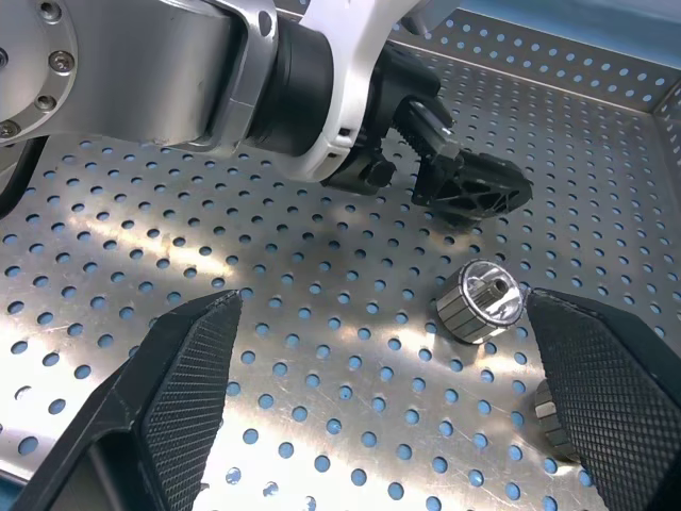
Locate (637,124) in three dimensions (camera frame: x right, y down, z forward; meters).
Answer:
(0.274, -0.117, 0.379)

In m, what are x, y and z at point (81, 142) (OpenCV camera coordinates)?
(-0.161, -0.071, 0.267)

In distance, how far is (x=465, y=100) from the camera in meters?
0.361

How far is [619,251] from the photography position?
0.282 m

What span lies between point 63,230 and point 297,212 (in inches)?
5.01

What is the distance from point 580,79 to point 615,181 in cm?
12.6

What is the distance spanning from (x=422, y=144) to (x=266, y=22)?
0.087 m

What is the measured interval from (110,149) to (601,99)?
1.370ft

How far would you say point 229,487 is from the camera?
0.163 metres

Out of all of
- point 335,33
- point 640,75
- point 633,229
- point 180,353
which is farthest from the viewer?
point 640,75

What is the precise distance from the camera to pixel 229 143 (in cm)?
15.0

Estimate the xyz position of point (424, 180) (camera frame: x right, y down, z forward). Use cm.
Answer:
(4.7, -3.9, 22.4)

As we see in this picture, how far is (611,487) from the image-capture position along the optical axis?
0.071m

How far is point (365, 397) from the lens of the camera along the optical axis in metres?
0.194

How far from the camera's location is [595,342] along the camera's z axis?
76 mm

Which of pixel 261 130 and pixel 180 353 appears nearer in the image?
pixel 180 353

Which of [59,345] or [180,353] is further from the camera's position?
[59,345]

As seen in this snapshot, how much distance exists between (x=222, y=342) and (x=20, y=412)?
135 millimetres

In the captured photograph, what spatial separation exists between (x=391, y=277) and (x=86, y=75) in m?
0.172

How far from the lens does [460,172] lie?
21.9 cm

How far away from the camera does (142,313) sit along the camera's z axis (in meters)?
0.202

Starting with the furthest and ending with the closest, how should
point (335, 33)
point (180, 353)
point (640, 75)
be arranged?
point (640, 75) > point (335, 33) > point (180, 353)

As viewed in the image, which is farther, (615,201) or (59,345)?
(615,201)
